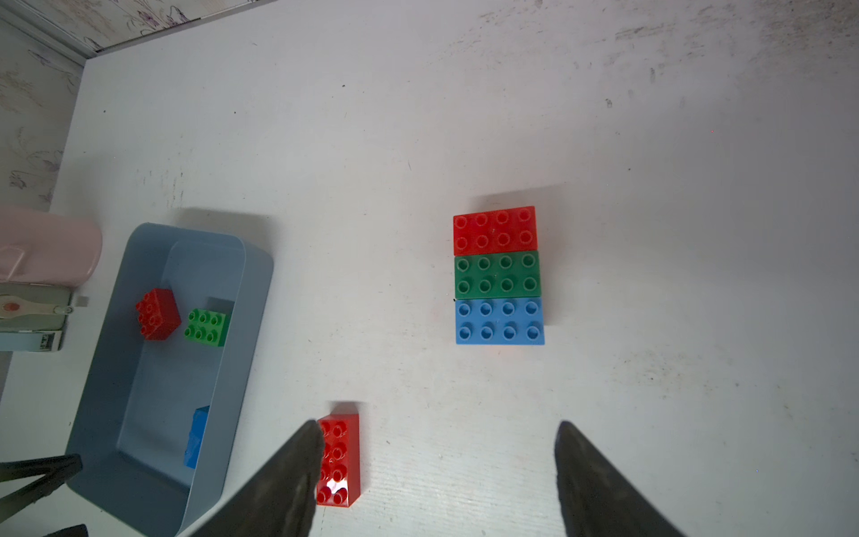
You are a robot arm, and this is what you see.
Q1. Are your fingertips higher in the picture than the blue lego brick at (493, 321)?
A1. No.

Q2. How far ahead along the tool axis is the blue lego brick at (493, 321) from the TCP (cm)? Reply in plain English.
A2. In the pointing direction, the distance still to close between the jaws and the blue lego brick at (493, 321) is 11.9cm.

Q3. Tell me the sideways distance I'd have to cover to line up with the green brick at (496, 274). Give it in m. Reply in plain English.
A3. The side offset from the fingertips to the green brick at (496, 274) works out to 0.048m right.

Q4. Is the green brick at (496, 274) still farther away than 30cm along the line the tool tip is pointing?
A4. no

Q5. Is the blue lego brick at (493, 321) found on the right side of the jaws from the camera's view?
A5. yes

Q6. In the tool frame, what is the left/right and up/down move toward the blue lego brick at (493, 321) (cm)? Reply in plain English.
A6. The alignment correction needed for the blue lego brick at (493, 321) in the gripper frame is 4.5cm right and 4.5cm down.

